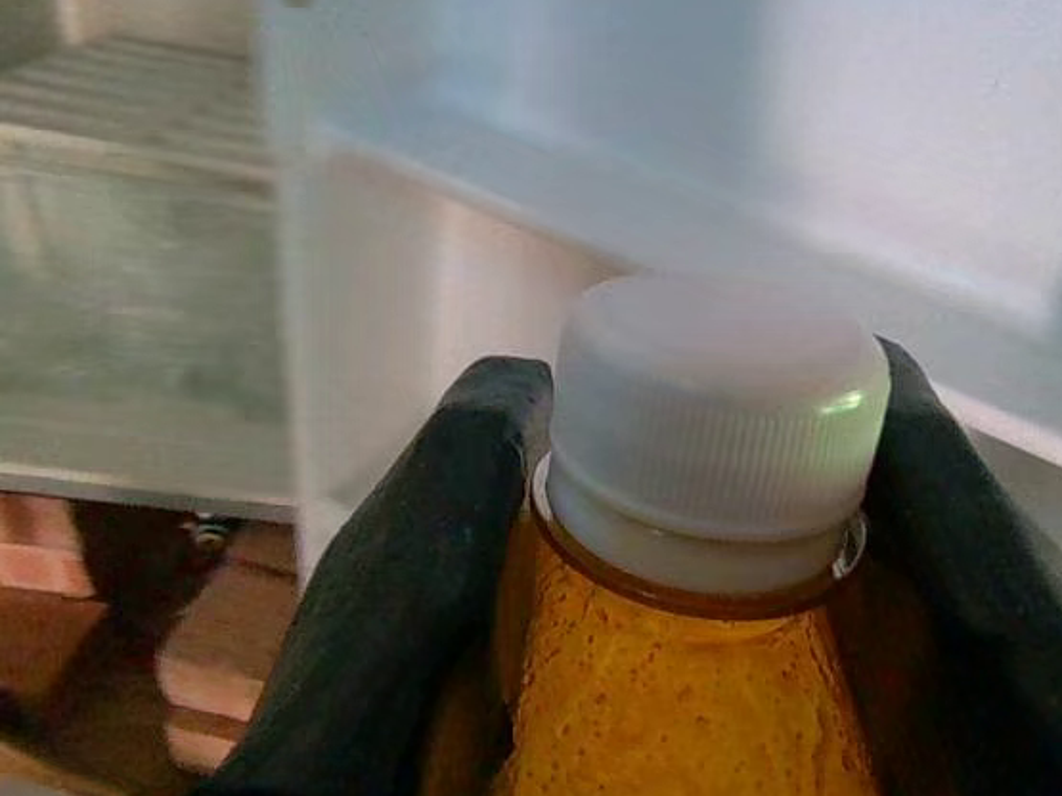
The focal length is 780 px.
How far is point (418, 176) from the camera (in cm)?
30.1
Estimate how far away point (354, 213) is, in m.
0.324
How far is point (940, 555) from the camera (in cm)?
6.1
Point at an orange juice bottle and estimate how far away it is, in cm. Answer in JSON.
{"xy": [720, 410], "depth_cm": 6.0}
